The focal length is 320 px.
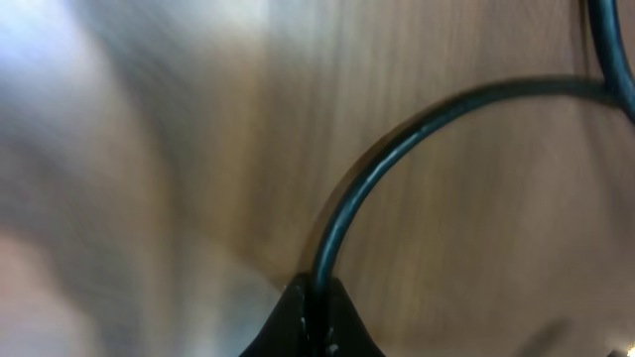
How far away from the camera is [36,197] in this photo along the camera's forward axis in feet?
0.248

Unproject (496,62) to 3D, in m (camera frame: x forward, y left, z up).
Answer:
(0.095, -0.053, 0.035)

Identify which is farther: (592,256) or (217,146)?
(592,256)

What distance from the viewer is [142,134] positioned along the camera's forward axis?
7.7 cm

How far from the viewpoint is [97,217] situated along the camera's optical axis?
80mm

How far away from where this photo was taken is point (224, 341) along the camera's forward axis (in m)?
0.100

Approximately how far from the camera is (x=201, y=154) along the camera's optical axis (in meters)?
0.082

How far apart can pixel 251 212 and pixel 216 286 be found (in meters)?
0.025

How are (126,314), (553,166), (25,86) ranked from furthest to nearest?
(553,166) → (126,314) → (25,86)

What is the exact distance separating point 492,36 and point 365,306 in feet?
0.307

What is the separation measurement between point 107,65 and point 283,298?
6.6 centimetres

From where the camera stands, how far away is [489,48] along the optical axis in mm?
94

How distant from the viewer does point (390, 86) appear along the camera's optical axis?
3.52 inches

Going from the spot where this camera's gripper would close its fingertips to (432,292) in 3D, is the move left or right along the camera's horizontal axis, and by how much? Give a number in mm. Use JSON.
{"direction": "right", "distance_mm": 42}

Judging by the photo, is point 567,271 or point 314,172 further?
point 567,271

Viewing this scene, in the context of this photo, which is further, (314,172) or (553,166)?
(553,166)

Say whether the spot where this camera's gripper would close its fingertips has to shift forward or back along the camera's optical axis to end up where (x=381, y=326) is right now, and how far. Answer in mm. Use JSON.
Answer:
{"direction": "forward", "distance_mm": 19}

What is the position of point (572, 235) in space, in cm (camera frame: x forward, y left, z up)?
(12.6, -10.1, -2.2)

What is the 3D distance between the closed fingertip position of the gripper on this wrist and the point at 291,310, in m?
0.026

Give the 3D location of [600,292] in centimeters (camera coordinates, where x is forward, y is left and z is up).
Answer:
(14.1, -12.5, -5.0)

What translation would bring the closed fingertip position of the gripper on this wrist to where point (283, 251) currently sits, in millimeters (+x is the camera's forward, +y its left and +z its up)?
(0, 9, 12)

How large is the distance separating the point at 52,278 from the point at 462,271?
0.126 metres

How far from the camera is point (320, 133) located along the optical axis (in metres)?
0.088

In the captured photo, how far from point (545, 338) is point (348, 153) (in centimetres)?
13.0

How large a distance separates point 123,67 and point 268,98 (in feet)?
0.109

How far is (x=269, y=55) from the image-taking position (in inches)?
3.12

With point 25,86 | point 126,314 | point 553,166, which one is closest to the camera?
point 25,86
